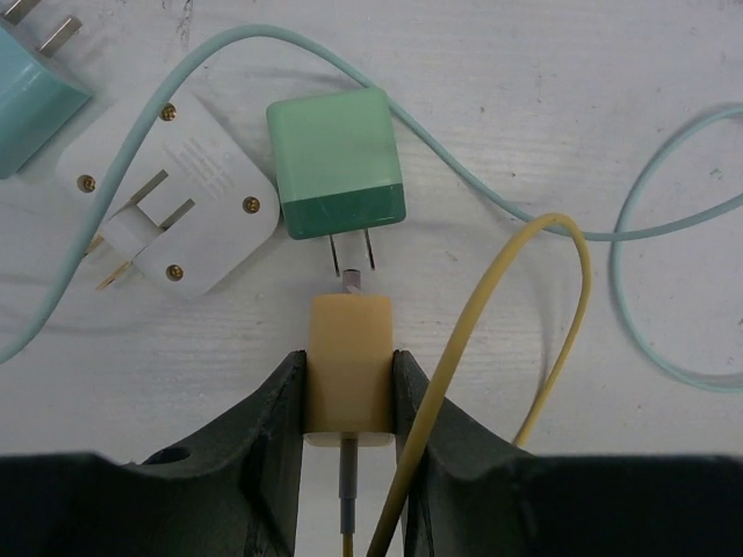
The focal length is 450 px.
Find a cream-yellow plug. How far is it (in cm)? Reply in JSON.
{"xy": [348, 331], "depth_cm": 13.1}
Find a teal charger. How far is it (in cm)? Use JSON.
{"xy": [29, 92], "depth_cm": 13.4}
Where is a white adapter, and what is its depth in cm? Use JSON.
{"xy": [174, 197], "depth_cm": 15.2}
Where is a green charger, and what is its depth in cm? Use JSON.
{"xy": [337, 163], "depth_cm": 14.5}
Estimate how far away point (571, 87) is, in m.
0.175
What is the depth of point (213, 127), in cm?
14.9
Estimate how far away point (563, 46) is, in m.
0.172
